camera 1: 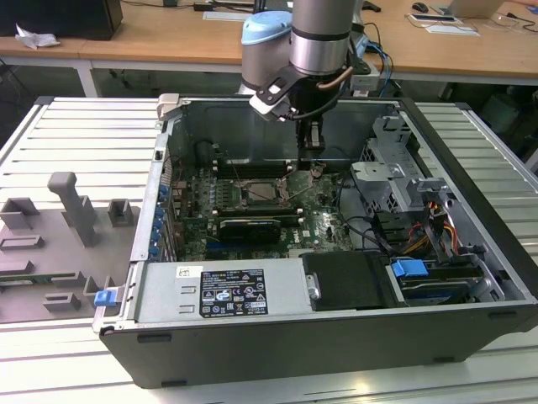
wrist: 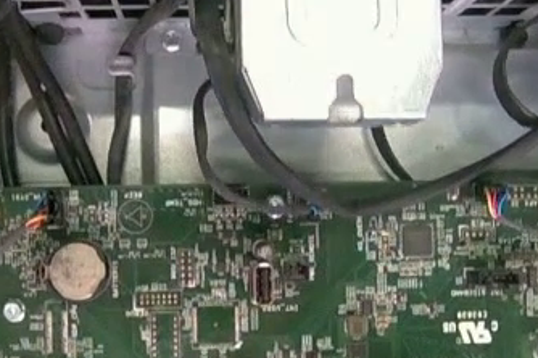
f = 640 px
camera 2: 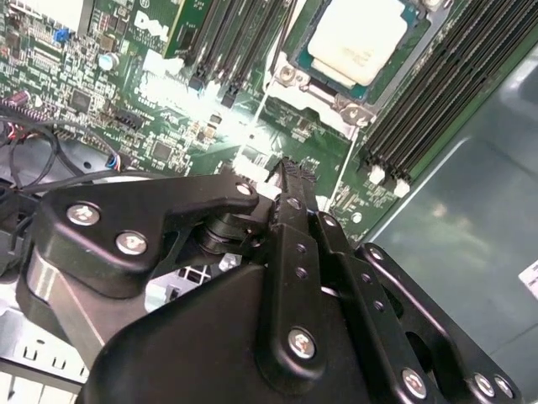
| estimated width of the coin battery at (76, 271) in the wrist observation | 2.0 cm |
